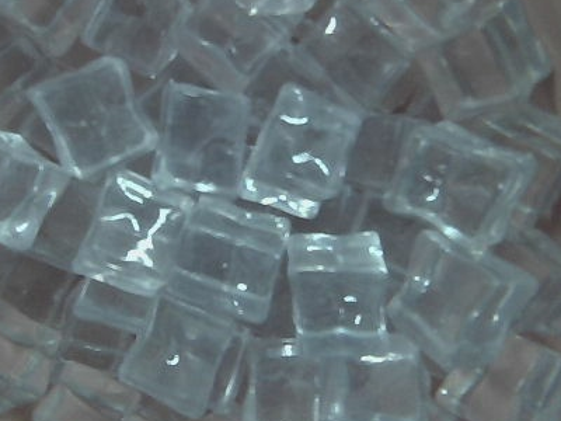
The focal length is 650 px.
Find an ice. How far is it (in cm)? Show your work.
Pixel: (295, 167)
Opposite edges: (280, 209), (324, 100)
Span in pixels = √((324 - 280)² + (209 - 100)²) = 118 px
True span ≈ 2.7 cm
Depth = focal length × true span / span in pixels = 650 × 2.7 / 118 = 14.9 cm
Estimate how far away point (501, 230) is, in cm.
14.9
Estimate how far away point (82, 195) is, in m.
0.155
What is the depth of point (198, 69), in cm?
15.5
